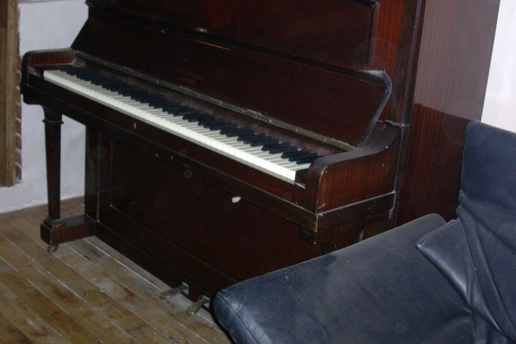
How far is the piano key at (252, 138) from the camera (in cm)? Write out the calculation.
Opposite edges: (237, 138), (265, 137)
Physical size ≈ 7.4 cm
Apparent size = √((265 - 237)² + (138 - 137)²) = 28 px
Focal length ≈ 760 px
Depth = focal length · physical size / apparent size = 760 · 7.4 / 28 = 200.9 cm
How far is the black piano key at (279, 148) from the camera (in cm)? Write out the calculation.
Opposite edges: (262, 150), (295, 146)
Physical size ≈ 8.3 cm
Apparent size = √((295 - 262)² + (150 - 146)²) = 33 px
Depth = focal length · physical size / apparent size = 760 · 8.3 / 33 = 191.2 cm
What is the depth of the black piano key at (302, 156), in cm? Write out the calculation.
Opposite edges: (288, 155), (316, 156)
Physical size ≈ 7.0 cm
Apparent size = √((316 - 288)² + (156 - 155)²) = 28 px
Depth = focal length · physical size / apparent size = 760 · 7.0 / 28 = 190.0 cm
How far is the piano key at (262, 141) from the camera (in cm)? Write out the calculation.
Opposite edges: (248, 142), (277, 140)
Physical size ≈ 7.7 cm
Apparent size = √((277 - 248)² + (142 - 140)²) = 29 px
Depth = focal length · physical size / apparent size = 760 · 7.7 / 29 = 201.8 cm
